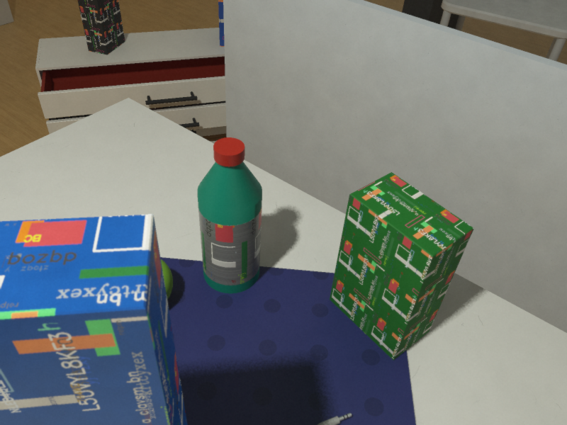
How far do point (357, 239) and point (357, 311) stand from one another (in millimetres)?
96

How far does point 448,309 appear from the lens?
58.7cm

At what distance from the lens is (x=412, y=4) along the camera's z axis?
1.911 m

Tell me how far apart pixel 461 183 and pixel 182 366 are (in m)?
0.577

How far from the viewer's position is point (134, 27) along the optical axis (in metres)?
2.529

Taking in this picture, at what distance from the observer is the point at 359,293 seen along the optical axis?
0.529 meters

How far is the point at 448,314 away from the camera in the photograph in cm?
58.2

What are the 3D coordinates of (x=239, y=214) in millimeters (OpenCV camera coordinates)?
(-43, 2, 502)

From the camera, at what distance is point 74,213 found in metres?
0.669

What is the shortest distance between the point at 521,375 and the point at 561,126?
1.228 ft

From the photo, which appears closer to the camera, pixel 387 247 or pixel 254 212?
pixel 387 247

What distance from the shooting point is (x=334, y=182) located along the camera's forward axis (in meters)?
1.055

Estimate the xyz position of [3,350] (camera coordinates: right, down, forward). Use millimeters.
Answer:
(-116, 57, 210)

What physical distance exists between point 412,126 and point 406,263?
47.2 centimetres

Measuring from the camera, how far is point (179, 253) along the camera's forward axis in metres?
0.627

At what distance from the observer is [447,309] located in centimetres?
58.7

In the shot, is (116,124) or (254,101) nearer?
(116,124)

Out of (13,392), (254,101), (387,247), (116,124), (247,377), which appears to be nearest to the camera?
(13,392)

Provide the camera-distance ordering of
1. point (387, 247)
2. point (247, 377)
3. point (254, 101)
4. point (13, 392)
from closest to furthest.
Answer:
point (13, 392)
point (387, 247)
point (247, 377)
point (254, 101)

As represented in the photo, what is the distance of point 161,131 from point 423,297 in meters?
0.526

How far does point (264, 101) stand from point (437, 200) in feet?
1.343

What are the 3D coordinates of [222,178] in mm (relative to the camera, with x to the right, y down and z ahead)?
(-59, -33, 489)
